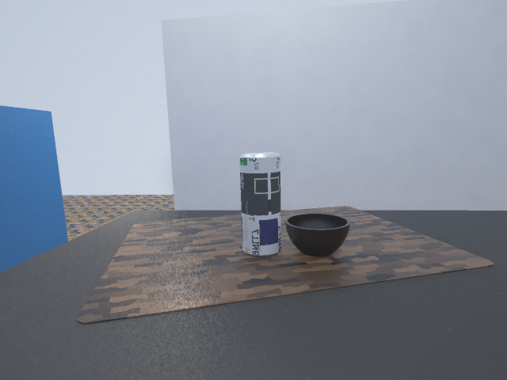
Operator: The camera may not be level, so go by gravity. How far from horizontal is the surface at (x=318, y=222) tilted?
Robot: 75°
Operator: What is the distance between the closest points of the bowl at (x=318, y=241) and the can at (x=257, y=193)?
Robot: 0.6 cm
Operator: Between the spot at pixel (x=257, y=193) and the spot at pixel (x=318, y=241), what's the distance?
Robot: 9.4 cm
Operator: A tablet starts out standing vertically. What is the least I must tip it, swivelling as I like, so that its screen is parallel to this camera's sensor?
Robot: 9°
